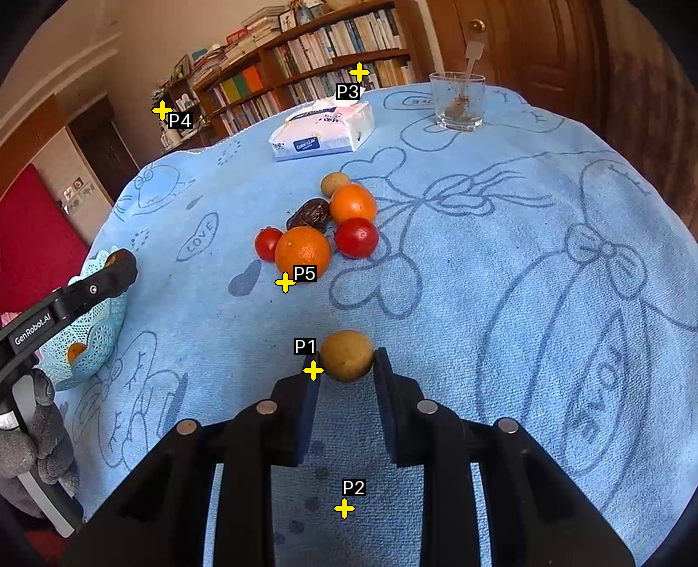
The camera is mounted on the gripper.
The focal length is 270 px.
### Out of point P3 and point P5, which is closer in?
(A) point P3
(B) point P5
B

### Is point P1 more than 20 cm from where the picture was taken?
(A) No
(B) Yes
A

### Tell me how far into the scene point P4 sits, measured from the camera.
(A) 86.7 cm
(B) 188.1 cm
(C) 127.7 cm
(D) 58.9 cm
B

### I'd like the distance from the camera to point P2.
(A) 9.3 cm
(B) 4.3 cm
A

